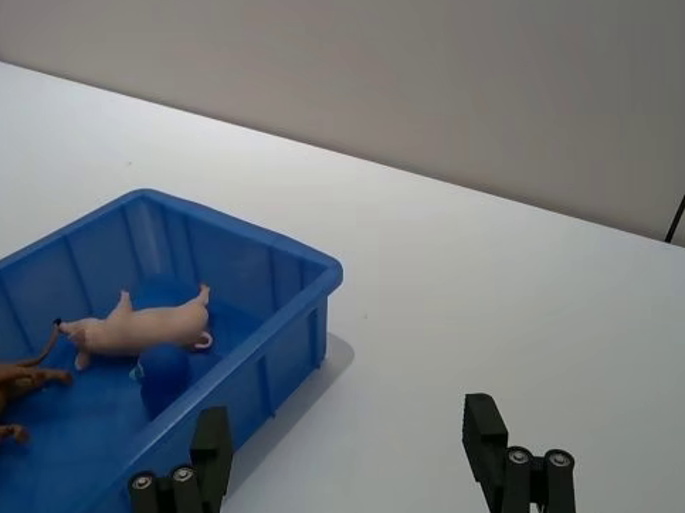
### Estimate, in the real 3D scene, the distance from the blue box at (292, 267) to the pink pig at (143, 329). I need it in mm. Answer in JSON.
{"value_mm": 101}

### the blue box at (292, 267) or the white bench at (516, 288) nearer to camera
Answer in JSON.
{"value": "blue box"}

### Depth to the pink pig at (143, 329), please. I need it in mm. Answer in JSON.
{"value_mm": 344}

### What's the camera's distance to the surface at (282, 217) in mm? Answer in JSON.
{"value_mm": 505}

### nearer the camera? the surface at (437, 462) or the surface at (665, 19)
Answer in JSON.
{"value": "surface at (437, 462)"}

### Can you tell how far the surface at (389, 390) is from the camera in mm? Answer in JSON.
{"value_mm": 345}

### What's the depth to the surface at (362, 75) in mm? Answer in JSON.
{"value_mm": 552}

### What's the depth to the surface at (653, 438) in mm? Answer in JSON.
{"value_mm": 319}

